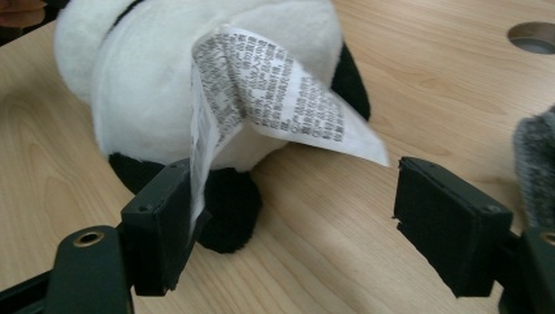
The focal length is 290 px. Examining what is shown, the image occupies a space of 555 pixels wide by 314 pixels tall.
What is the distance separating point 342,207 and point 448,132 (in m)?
0.100

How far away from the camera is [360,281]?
16.0cm

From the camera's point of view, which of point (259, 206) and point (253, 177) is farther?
point (253, 177)

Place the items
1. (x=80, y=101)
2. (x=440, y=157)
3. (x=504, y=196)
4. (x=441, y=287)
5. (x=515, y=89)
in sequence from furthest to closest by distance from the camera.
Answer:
(x=80, y=101) > (x=515, y=89) > (x=440, y=157) > (x=504, y=196) > (x=441, y=287)

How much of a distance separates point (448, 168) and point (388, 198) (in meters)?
0.048

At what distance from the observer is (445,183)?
77mm

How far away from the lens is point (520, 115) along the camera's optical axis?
207 mm

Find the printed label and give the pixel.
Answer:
[282,106]

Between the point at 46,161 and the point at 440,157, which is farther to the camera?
the point at 46,161

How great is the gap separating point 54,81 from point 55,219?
0.203 metres

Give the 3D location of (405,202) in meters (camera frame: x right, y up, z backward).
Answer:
(0.042, -0.015, -0.092)

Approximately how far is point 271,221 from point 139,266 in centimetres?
12.8

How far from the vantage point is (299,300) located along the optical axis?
159mm

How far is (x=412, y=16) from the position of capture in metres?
0.299

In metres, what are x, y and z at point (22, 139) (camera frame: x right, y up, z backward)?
(-0.252, 0.017, -0.281)

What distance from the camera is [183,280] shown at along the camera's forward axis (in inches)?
6.88

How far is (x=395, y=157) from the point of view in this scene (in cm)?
20.3

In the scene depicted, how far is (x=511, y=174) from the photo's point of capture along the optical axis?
0.597 ft
